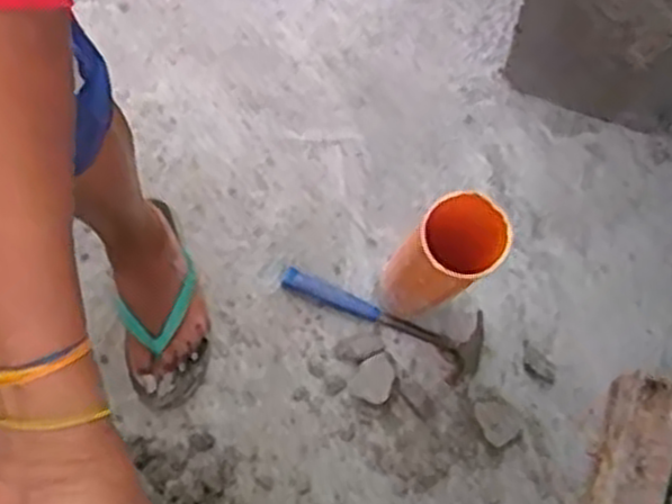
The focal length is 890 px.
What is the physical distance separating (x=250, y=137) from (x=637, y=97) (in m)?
0.503

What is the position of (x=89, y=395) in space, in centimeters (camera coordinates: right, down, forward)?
(-10.7, 6.3, 38.5)

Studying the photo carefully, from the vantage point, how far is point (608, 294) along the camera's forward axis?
118.4 cm

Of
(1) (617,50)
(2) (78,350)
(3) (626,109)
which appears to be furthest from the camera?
(3) (626,109)

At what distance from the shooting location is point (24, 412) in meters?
0.380

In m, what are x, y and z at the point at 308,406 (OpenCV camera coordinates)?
(-0.034, 0.196, 1.129)

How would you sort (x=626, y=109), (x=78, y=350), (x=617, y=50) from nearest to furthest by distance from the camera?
(x=78, y=350), (x=617, y=50), (x=626, y=109)

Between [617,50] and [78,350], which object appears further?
[617,50]

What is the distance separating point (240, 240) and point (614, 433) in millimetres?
528

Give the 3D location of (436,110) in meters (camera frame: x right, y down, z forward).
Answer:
(0.137, -0.194, 1.236)

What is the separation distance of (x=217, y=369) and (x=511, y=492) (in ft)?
1.297

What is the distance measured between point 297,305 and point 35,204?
0.817m

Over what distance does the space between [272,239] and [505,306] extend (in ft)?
1.035

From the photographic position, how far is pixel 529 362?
1149mm

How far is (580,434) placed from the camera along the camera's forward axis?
1130 millimetres

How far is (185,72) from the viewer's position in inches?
48.98

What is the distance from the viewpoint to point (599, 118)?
1.229 meters

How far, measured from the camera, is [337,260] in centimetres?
117.5

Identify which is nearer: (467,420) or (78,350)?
(78,350)

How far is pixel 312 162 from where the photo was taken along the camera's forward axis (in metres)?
1.207

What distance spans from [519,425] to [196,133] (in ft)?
1.884

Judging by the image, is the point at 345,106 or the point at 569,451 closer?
the point at 569,451

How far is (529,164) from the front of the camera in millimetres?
1217
